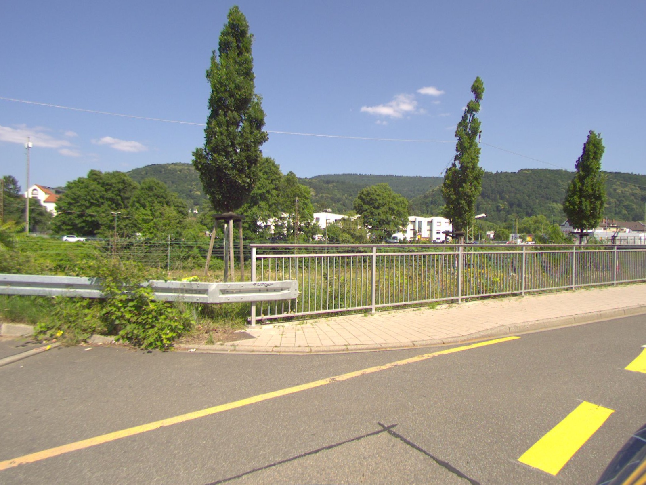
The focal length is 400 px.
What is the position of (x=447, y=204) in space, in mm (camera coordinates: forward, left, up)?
(12175, -3767, 1107)

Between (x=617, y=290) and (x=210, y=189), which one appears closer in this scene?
(x=210, y=189)

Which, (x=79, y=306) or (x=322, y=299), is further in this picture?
(x=322, y=299)

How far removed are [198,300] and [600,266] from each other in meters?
12.2

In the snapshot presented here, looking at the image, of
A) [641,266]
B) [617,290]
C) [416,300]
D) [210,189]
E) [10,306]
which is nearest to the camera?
[10,306]

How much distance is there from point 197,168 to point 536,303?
787cm

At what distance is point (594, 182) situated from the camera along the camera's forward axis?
15.3m

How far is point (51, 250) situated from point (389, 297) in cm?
8754

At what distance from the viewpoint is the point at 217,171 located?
8.09 metres

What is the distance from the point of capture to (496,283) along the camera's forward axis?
10.3 m

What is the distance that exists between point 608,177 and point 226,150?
14.5 m

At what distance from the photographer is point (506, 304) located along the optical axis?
28.6ft

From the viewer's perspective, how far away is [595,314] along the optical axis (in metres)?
8.01

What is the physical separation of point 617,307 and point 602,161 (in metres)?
9.04

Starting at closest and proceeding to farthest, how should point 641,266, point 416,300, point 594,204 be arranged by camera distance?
point 416,300 → point 641,266 → point 594,204

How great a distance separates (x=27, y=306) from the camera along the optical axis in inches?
238

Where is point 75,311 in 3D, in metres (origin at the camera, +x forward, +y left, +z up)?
(6.02, 3.71, -1.00)

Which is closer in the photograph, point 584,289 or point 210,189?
point 210,189

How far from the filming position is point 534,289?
10504 mm

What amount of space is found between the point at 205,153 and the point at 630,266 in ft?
45.5

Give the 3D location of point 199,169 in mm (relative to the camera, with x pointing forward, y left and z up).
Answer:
(8413, 2595, 1464)

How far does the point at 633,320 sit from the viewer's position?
25.5ft

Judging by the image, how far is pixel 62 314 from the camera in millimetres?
5891
